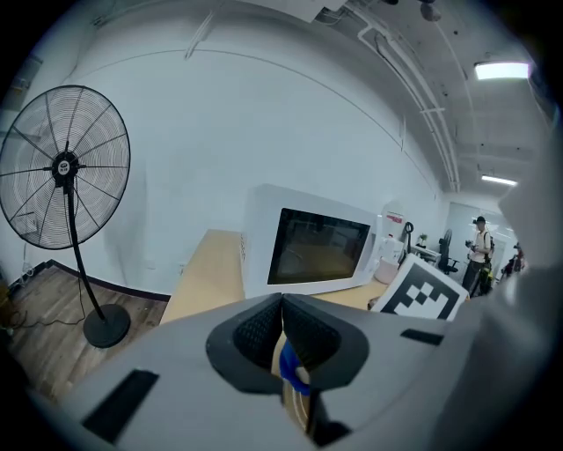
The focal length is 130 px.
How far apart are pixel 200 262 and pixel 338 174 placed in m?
1.223

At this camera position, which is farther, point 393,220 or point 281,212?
point 393,220

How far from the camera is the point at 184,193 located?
0.752m

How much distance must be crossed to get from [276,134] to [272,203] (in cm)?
90.6

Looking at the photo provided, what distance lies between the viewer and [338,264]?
0.326 m

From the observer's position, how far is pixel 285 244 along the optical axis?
257 mm

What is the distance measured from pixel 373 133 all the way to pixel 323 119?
2.467 ft

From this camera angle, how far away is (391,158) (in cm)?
136.3

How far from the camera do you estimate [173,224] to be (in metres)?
0.770

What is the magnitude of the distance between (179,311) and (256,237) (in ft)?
0.704

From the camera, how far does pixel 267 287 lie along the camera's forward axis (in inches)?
10.64

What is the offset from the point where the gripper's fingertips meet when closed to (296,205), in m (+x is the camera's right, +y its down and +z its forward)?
(0.019, -0.093, 0.130)

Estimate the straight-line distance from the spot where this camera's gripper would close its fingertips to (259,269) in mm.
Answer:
156

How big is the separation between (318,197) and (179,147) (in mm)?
971

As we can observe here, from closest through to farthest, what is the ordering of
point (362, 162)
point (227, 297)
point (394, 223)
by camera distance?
point (227, 297), point (362, 162), point (394, 223)

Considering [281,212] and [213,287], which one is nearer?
[281,212]

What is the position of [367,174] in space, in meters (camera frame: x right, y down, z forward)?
(0.925, -0.569, 1.247)

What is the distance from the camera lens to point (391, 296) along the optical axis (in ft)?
0.267

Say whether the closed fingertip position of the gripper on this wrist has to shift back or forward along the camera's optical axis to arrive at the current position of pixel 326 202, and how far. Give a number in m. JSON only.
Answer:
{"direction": "forward", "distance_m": 0.147}

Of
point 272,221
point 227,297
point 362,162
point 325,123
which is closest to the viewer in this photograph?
point 272,221

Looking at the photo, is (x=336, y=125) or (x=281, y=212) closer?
(x=281, y=212)

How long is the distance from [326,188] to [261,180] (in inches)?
22.49

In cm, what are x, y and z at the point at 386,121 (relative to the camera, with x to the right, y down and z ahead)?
(140.6, -141.6, 122.7)

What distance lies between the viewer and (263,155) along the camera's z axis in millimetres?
869

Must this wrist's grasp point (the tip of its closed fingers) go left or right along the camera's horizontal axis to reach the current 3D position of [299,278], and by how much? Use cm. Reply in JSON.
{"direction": "right", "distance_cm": 3.2}

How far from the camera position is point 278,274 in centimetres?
27.1

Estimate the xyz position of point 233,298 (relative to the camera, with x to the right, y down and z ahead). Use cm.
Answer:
(-11.1, 16.3, 27.5)
